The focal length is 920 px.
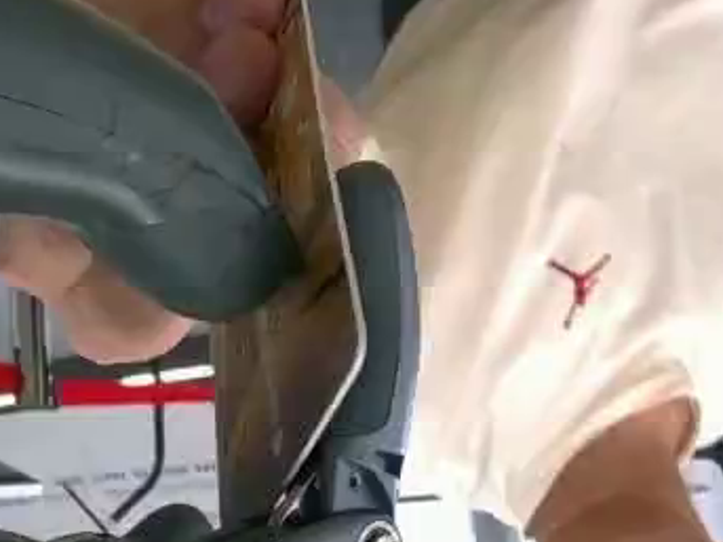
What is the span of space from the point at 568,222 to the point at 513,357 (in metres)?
0.110

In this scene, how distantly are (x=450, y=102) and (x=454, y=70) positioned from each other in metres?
0.027

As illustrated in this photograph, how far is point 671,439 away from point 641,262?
5.82 inches

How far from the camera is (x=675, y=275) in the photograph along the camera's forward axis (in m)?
0.745

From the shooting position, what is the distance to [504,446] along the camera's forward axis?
729mm

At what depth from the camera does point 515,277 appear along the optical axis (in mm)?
696

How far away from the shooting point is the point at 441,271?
69.1cm

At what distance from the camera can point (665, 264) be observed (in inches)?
29.20

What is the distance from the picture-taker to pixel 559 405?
72.9 cm

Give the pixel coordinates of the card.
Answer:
[289, 323]

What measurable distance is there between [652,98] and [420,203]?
19.9cm

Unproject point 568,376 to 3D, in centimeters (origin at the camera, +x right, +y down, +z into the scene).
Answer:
(15.9, 8.3, 72.2)

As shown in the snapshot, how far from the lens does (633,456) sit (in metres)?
0.736

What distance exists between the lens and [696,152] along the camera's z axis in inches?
29.71

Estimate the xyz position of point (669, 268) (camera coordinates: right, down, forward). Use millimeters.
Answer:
(240, 0, 743)
